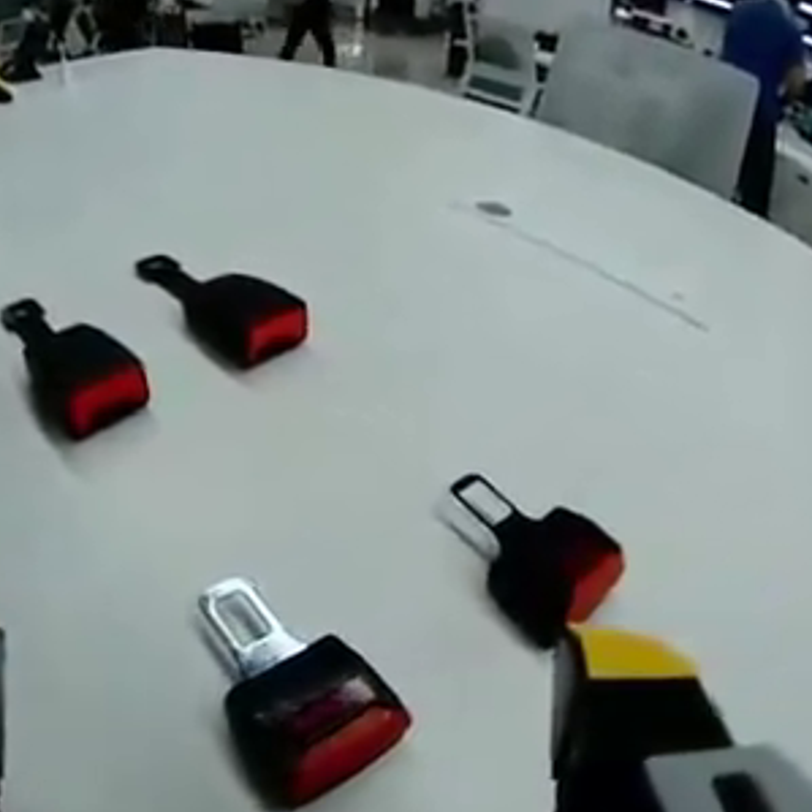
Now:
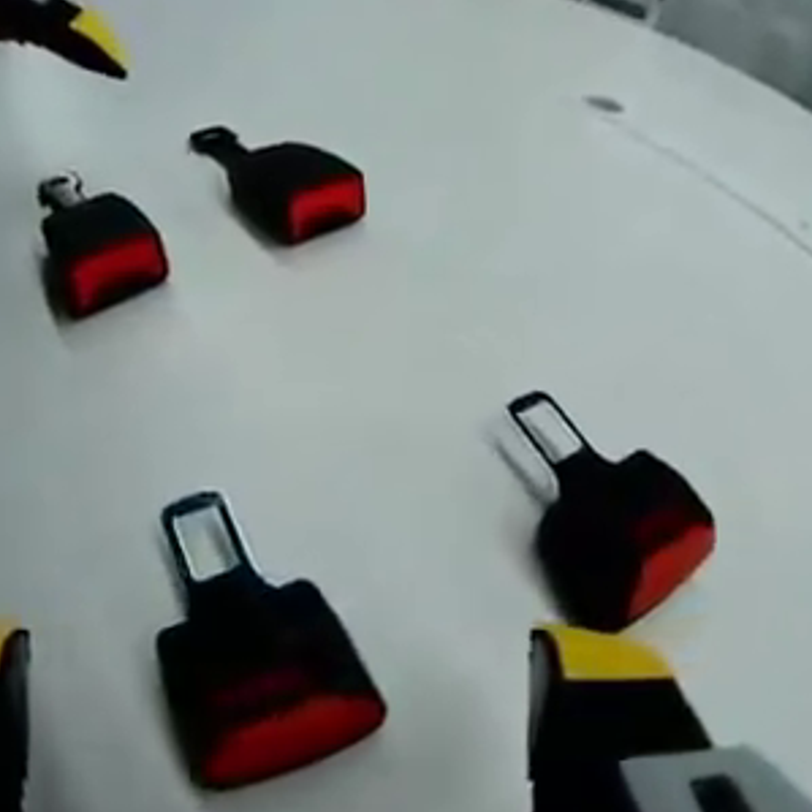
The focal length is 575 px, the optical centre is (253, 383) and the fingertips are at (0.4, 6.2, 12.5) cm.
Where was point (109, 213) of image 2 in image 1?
[87, 343]
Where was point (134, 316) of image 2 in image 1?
[126, 438]
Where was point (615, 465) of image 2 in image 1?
[539, 522]
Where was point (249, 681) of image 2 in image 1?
[309, 712]
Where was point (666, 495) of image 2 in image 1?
[583, 537]
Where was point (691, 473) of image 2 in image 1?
[598, 519]
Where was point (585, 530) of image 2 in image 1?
[525, 573]
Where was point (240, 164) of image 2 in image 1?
[191, 293]
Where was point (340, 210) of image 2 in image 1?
[289, 335]
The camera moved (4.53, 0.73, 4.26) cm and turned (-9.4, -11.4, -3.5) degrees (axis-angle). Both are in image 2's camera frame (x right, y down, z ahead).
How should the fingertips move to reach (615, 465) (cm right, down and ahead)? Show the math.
Match in image 1: (539, 522)
Lens distortion: too large to triangulate
Depth ≈ 15.3 cm
Right of the camera ≈ 11.3 cm
Down from the camera ≈ 2.6 cm
Offset = (right, down, depth) − fingertips = (11.3, 2.6, 15.3) − (0.4, 6.2, 12.5) = (10.9, -3.6, 2.8) cm
Is that point where the fingertips would close? no
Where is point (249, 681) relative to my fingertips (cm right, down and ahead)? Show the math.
Match in image 1: (309, 712)
Lens distortion: large, but it mostly cancels out here
With the camera's turn undone = (309, 712) rotated by (9.4, 11.4, 3.5) degrees = (403, 611)
Parallax in x = 403 − 249 = 154 px
Pixels from centre = 403 − 253 = 150 px
Depth = (focal length × move right − pixels from centre × move ahead) / parallax = (575 × 4.53 − 150 × 4.26) / 154 = (2604.75 − 639) / 154 = 1965.75 / 154 = 12.8 cm
Right of the camera ≈ -0.1 cm
Down from the camera ≈ 7.4 cm
Offset = (right, down, depth) − fingertips = (-0.1, 7.4, 12.8) − (0.4, 6.2, 12.5) = (-0.5, 1.2, 0.3) cm
Is that point where the fingertips would close? maybe
